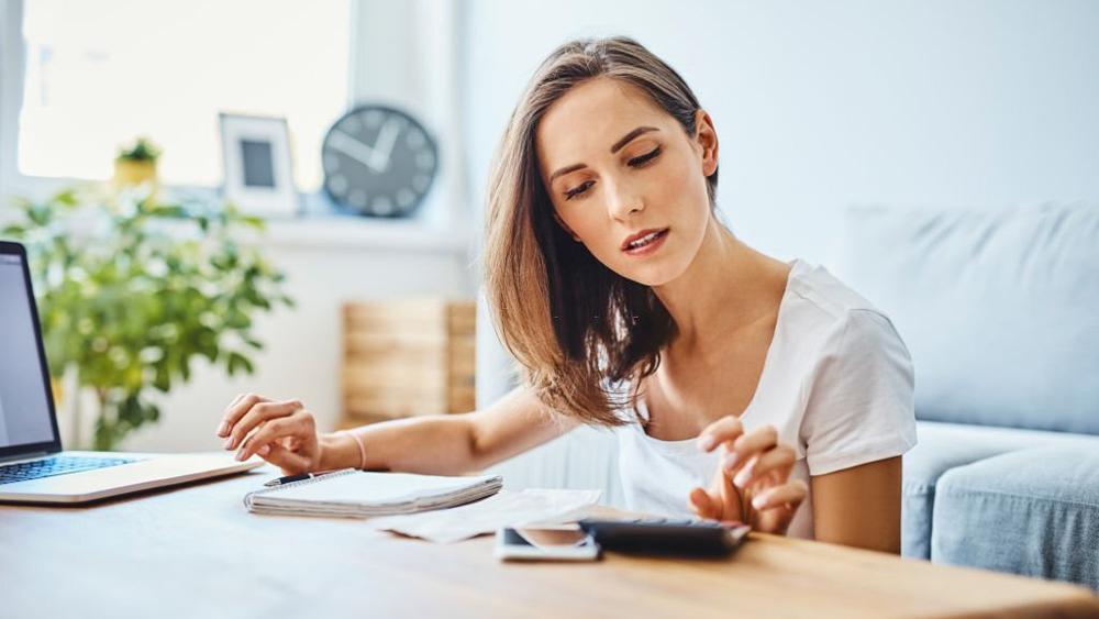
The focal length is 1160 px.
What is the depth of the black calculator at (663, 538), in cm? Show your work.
Edge pixels: (581, 531), (747, 537)
Real span across the line of sight ~ 11.0 cm
Apparent span = sqrt((747 - 581)**2 + (537 - 531)**2) = 166 px
Depth = focal length * real span / apparent span = 1160 * 11.0 / 166 = 76.9 cm
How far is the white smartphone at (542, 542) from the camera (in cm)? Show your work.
Edge pixels: (495, 545), (599, 546)
Real span across the line of sight ~ 7.1 cm
Apparent span = sqrt((599 - 495)**2 + (546 - 545)**2) = 104 px
Depth = focal length * real span / apparent span = 1160 * 7.1 / 104 = 79.2 cm
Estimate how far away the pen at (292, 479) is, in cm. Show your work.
Edge pixels: (263, 484), (314, 474)
Real span across the line of sight ~ 4.9 cm
Apparent span = sqrt((314 - 263)**2 + (484 - 474)**2) = 52 px
Depth = focal length * real span / apparent span = 1160 * 4.9 / 52 = 109.3 cm
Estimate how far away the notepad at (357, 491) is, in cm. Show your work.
Edge pixels: (256, 489), (480, 499)
Real span across the line of sight ~ 19.0 cm
Apparent span = sqrt((480 - 256)**2 + (499 - 489)**2) = 224 px
Depth = focal length * real span / apparent span = 1160 * 19.0 / 224 = 98.4 cm
